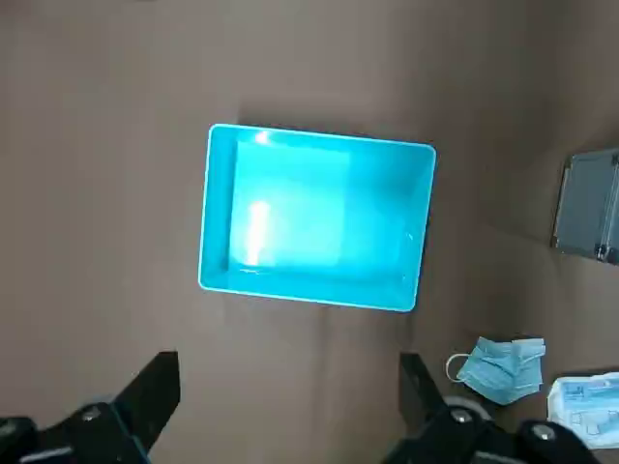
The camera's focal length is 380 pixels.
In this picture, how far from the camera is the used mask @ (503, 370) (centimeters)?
The camera is 64.0cm from the used mask @ (503, 370).
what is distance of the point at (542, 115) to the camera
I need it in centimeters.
Close to 59.6cm.
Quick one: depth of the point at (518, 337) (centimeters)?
I'd say 63.8cm.
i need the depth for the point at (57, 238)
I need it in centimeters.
I'd say 63.5cm.
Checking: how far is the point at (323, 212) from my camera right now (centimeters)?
62.3cm.
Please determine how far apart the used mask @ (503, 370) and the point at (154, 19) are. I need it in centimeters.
82.2cm
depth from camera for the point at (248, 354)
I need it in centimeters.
The point at (248, 354) sits about 64.7cm away.
